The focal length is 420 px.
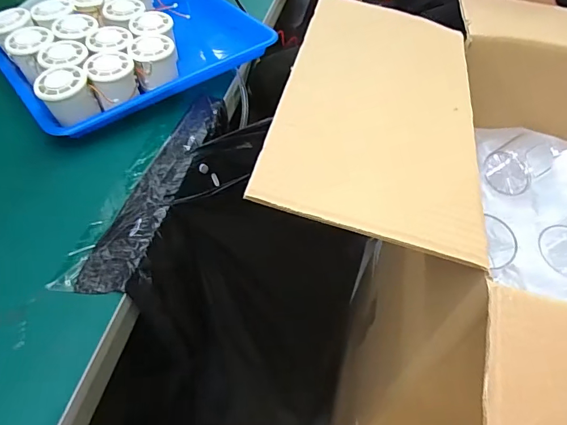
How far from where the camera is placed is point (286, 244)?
641 mm

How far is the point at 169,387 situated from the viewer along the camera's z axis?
49.8 cm

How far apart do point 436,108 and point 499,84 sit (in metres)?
0.183

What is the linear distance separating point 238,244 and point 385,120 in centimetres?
26.1

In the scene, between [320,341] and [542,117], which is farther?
[320,341]

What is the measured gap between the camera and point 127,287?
0.380 metres

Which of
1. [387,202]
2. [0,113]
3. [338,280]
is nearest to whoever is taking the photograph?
[387,202]

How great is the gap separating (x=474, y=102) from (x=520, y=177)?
12.0cm

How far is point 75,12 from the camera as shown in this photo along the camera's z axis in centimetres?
59.3

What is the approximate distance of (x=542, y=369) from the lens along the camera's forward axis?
25.1 centimetres

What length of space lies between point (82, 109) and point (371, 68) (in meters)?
0.347

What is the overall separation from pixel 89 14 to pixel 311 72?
1.265 ft

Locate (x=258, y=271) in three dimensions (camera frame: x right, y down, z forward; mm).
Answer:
(-35, 83, 594)

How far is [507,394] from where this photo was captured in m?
0.243

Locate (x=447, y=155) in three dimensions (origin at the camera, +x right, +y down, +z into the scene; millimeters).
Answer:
(142, -49, 364)

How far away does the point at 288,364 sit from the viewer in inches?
25.17

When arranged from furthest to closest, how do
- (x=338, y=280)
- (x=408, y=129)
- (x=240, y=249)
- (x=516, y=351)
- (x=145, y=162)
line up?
(x=338, y=280), (x=240, y=249), (x=145, y=162), (x=408, y=129), (x=516, y=351)

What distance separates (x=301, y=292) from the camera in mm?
670

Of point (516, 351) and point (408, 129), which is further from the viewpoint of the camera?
point (408, 129)

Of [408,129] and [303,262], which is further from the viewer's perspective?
[303,262]

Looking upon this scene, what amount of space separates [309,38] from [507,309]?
0.316m

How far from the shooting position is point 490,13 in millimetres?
565

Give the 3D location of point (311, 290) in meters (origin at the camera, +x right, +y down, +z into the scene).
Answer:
(0.046, 0.128, 0.691)
